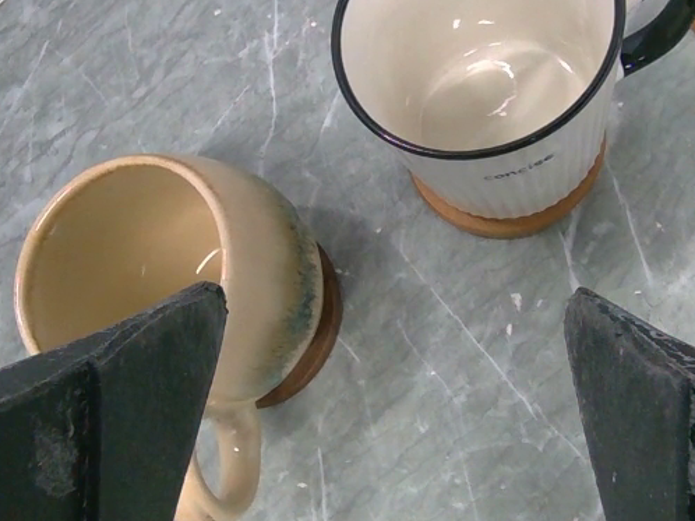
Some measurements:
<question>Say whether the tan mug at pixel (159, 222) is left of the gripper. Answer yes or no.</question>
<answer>Yes</answer>
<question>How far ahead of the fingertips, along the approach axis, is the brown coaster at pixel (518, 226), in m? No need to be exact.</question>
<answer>0.08 m</answer>
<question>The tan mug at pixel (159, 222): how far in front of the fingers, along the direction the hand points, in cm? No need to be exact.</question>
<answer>8 cm</answer>
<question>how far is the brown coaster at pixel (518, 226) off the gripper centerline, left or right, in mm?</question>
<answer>49 mm to the right</answer>
